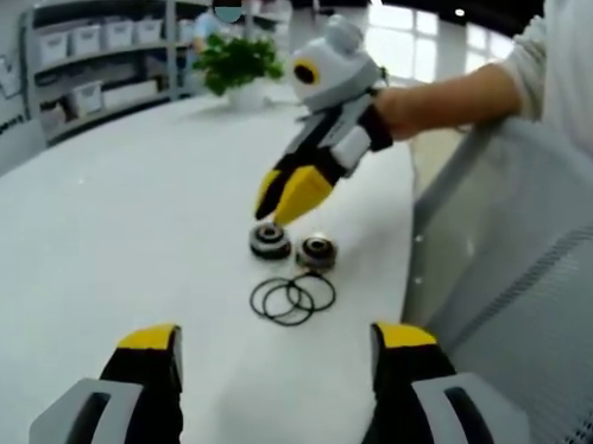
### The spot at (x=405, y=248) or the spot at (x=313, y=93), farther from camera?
The spot at (x=405, y=248)

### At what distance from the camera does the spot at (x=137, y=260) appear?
23.2 cm

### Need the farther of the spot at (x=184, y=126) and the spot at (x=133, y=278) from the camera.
The spot at (x=184, y=126)

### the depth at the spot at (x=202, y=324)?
18.5 cm

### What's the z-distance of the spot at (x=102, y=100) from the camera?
165.8 cm

